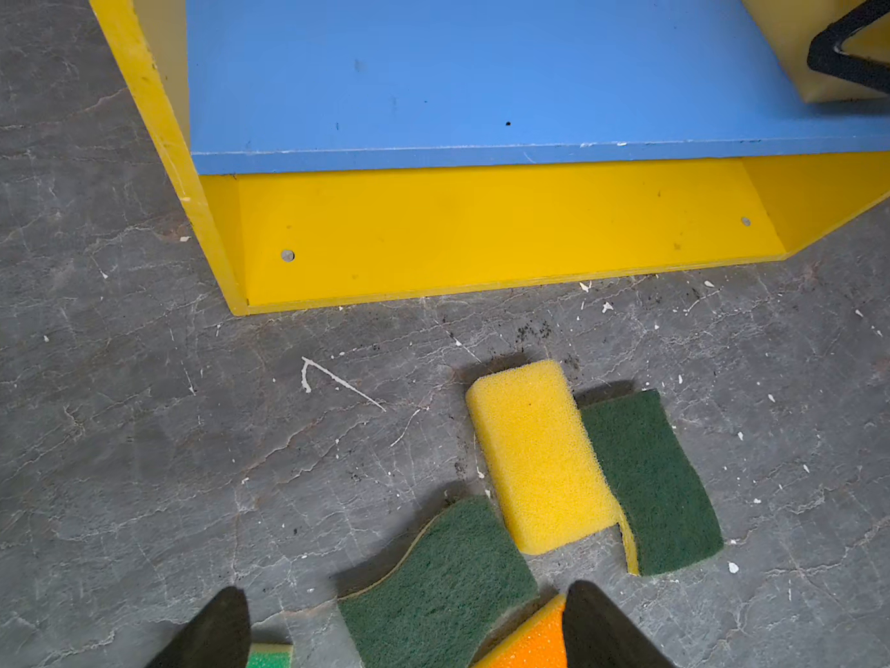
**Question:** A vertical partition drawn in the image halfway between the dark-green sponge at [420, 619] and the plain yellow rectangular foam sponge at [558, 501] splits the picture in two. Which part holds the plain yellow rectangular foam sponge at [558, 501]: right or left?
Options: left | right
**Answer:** right

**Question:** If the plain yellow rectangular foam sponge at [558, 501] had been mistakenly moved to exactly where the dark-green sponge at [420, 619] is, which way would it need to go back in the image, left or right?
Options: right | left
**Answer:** right

